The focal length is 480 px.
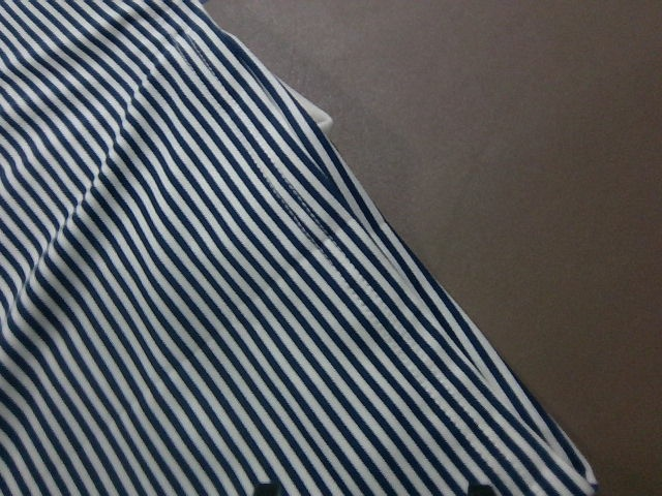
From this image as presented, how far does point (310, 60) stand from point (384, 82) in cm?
3.8

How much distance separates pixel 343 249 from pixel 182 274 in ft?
0.226

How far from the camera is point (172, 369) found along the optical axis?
7.57 inches

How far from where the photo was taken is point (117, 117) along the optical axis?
0.744 ft

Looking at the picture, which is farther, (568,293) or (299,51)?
(299,51)

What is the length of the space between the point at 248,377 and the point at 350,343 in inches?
1.67

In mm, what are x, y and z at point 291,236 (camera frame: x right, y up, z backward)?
(-17, 4, -199)

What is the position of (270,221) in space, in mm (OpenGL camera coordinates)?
(-26, 10, -200)

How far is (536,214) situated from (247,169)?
0.123 metres

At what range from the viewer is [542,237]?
7.69 inches

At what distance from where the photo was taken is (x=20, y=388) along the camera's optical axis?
7.64 inches

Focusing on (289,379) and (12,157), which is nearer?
(289,379)

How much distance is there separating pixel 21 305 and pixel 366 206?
0.493 feet

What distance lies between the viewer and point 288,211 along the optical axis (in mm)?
201

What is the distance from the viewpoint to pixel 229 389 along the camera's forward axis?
7.43 inches

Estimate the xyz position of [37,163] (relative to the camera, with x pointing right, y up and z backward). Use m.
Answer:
(-0.137, 0.039, -0.222)

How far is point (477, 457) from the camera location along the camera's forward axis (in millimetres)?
173

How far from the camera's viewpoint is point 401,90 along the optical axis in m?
0.220

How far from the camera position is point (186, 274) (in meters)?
0.202

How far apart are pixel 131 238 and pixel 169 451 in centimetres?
8.9
